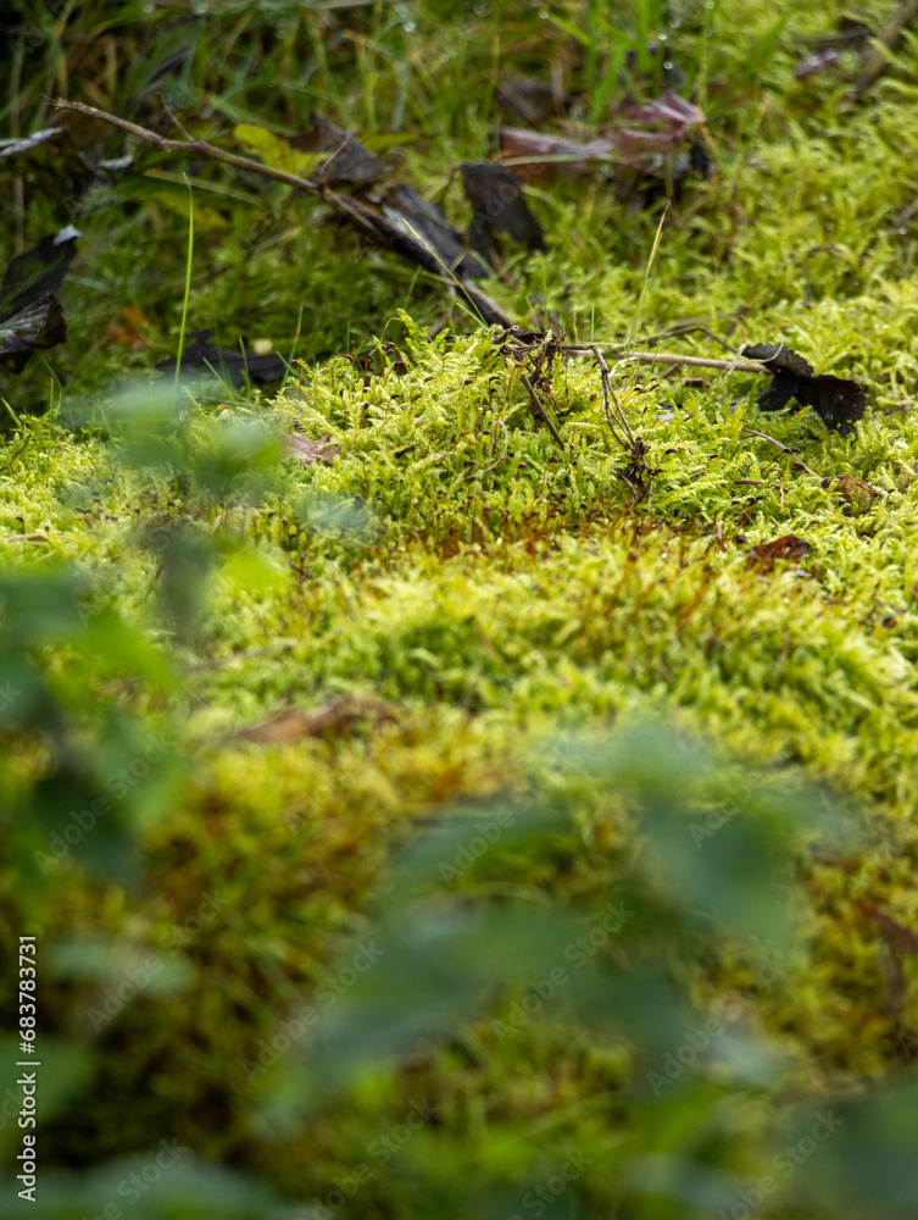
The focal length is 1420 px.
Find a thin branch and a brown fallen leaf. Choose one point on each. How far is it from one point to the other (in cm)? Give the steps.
Thin branch: at (311, 189), depth ≈ 46.9 cm
Brown fallen leaf: at (608, 143), depth ≈ 51.8 cm
Offset across the image ≈ 10.8 cm
Depth offset = 51.8 − 46.9 = 4.9 cm
Total distance = √(offset across the image² + depth offset²) = √(10.8² + 4.9²) = 11.9 cm
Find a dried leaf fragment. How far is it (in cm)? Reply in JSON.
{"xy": [318, 720], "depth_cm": 30.5}
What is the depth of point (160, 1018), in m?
0.274
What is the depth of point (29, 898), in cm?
27.6
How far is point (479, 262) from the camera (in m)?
0.493
